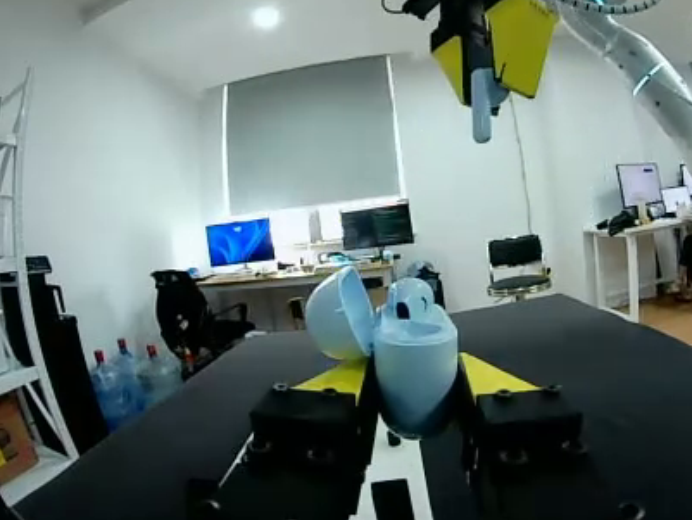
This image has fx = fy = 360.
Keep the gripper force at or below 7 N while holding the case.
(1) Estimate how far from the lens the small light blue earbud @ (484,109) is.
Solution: 0.4 feet
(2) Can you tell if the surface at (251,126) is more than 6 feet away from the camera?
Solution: yes
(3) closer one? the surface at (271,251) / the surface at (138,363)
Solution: the surface at (138,363)
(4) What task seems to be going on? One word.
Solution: Unpacking
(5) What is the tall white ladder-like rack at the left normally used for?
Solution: It is normally used for holding and storing things on its shelves.
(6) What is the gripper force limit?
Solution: 7 N
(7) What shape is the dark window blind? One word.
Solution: Rectangular
